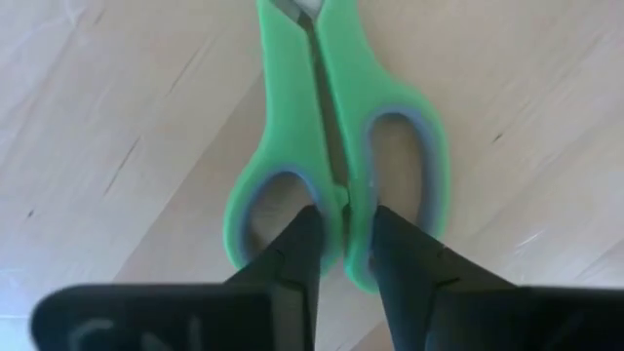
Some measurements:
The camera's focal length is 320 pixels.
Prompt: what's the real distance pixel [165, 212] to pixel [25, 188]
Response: 1.7 in

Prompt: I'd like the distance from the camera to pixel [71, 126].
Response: 3.8 in

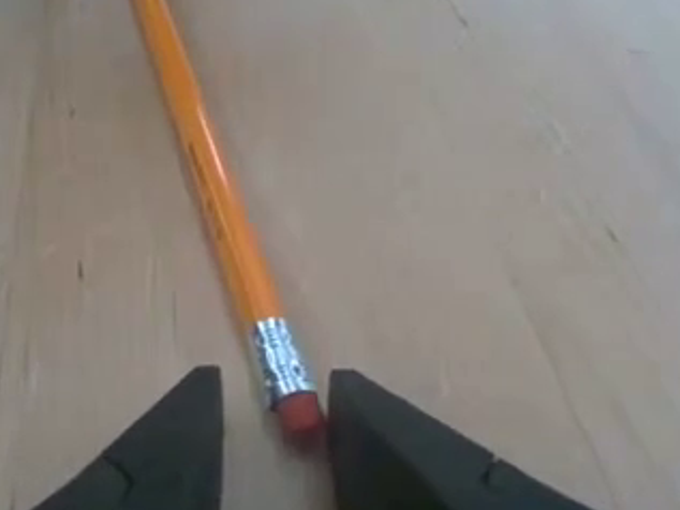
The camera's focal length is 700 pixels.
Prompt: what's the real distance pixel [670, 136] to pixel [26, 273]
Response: 5.6 in

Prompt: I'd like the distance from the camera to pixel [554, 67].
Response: 7.2 in

